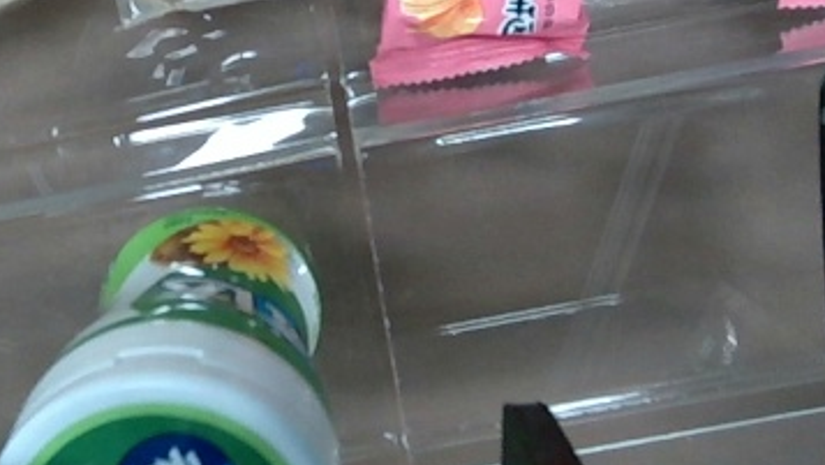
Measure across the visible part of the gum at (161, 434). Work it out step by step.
Actual size ~ 5.0 cm
Endpoints: (10, 434), (336, 434)
Size in the image = 336 - 10 = 326 px
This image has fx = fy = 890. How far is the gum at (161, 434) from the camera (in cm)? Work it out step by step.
Distance = focal length * actual size / size in the image = 890 * 5.0 / 326 = 13.7 cm
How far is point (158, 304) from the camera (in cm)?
15.7
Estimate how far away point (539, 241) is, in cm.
29.9
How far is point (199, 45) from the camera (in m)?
0.29
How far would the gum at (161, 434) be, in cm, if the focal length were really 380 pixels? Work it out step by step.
Distance = focal length * actual size / size in the image = 380 * 5.0 / 326 = 5.8 cm
